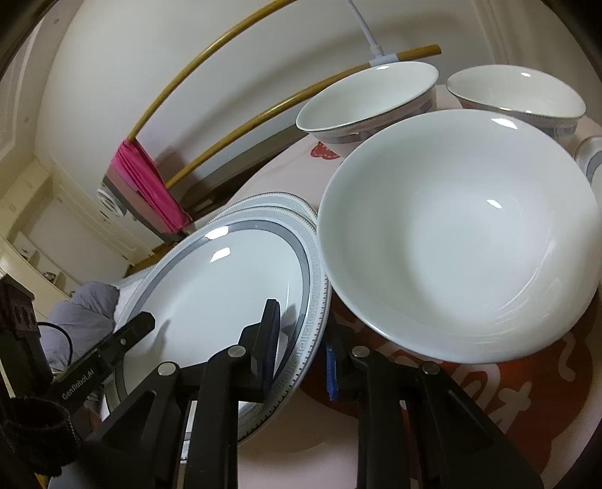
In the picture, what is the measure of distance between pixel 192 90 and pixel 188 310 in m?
1.407

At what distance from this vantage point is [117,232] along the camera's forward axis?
7.064 ft

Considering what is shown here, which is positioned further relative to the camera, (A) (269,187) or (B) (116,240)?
(B) (116,240)

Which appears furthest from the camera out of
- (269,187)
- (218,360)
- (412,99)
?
(269,187)

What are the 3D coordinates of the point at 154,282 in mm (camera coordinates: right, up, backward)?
(-126, -31, -177)

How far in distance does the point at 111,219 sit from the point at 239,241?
8.914ft

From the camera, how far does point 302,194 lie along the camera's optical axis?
0.691 feet

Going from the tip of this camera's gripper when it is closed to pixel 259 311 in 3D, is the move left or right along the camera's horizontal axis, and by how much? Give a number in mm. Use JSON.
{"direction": "left", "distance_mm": 23}

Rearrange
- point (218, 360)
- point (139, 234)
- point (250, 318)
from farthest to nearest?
point (139, 234) > point (250, 318) > point (218, 360)

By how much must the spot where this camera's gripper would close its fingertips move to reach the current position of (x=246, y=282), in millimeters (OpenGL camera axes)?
(-34, 13, -21)

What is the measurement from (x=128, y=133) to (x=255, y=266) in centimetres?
181.3

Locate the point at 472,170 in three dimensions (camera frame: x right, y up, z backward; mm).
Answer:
(84, 37, -83)

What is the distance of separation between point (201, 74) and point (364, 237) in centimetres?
141.7

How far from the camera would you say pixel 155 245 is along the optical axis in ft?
7.624

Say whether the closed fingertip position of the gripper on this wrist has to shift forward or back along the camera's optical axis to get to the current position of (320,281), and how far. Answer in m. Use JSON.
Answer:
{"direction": "back", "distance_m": 0.024}

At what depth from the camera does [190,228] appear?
4.856 feet

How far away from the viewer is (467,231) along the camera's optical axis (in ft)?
0.284

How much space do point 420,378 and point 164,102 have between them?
1656 mm

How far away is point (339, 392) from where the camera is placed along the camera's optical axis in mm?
61

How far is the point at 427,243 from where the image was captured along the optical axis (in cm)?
9.6

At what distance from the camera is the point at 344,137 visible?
121mm

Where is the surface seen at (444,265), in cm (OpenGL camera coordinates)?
(6.6, -0.8, -8.7)

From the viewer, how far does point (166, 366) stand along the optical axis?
0.207 feet

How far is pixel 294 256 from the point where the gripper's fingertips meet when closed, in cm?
3.2

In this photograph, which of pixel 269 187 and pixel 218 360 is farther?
pixel 269 187

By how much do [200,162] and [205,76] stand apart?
52.5 cm

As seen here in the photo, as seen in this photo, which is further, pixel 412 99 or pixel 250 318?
pixel 250 318
